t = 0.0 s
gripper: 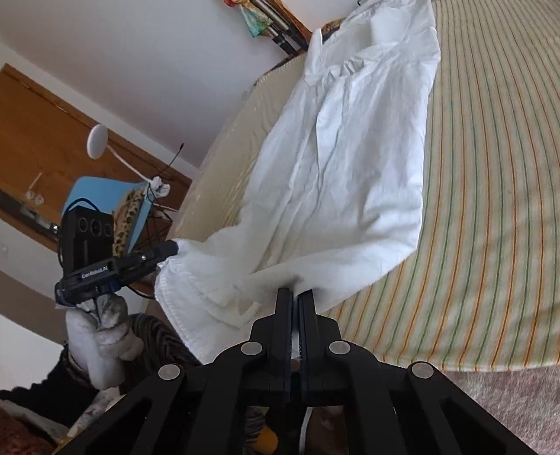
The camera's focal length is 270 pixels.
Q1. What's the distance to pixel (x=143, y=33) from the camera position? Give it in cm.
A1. 68.8 centimeters.

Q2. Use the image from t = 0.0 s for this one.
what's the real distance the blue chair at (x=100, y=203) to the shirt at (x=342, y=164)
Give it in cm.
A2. 109.1 centimeters.

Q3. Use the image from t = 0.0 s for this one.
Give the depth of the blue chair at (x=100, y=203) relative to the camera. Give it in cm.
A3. 95.1 centimeters.

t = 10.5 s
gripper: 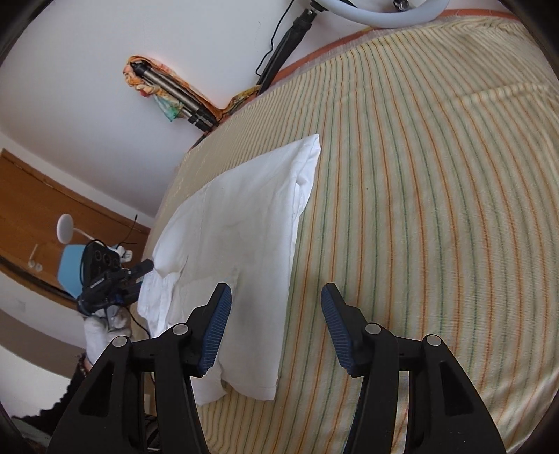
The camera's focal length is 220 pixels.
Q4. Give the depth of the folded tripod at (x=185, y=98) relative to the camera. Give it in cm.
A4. 44.5 centimeters.

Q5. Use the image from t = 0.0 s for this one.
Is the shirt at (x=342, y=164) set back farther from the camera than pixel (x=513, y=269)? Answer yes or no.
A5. Yes.

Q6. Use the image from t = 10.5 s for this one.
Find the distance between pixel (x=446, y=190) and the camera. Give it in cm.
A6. 10.7 centimeters.

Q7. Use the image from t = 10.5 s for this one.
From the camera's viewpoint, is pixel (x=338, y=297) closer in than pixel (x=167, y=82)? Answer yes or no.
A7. Yes.

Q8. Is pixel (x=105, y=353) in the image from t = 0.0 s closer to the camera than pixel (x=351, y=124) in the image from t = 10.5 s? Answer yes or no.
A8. No.

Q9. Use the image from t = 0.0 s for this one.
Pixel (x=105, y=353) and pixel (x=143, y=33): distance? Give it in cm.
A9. 99.9 centimeters.

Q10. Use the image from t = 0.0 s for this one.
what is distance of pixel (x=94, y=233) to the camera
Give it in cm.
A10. 29.7 centimeters.

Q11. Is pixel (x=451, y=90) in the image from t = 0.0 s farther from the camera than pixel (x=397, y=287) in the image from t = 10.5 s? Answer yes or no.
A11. Yes.

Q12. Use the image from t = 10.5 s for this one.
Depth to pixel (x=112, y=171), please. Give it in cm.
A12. 97.0 centimeters.

